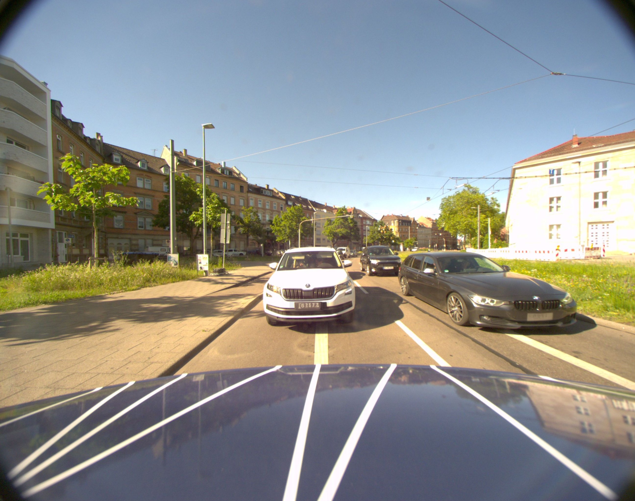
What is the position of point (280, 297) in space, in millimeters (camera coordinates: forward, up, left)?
(3918, -786, 678)

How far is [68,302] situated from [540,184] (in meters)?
43.9

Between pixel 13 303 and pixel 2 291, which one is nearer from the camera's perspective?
pixel 13 303

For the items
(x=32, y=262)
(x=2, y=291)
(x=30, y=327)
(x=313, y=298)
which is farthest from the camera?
(x=32, y=262)

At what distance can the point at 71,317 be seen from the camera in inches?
207

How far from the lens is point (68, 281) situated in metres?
7.98

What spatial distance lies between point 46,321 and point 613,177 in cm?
4569

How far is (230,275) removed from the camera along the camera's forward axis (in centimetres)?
1395

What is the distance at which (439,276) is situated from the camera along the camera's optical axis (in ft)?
19.0

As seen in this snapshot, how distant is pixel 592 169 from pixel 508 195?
75.8 feet

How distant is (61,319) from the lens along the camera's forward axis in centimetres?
513

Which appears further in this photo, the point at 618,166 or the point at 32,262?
the point at 618,166

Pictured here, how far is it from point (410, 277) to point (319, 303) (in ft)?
11.7

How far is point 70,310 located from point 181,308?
2700 millimetres

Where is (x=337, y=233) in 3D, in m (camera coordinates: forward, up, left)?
(56.23, 4.90, -4.79)

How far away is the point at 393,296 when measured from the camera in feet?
25.5

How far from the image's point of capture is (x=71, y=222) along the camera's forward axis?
26.9m

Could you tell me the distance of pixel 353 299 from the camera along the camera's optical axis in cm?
432

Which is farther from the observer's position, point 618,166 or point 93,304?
point 618,166

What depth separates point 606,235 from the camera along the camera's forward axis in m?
25.9

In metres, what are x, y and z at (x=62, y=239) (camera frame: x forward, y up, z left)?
(25.67, 1.58, 29.49)

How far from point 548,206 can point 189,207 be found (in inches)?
1823

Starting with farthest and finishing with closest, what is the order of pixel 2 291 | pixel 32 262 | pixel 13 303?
pixel 32 262 > pixel 2 291 > pixel 13 303
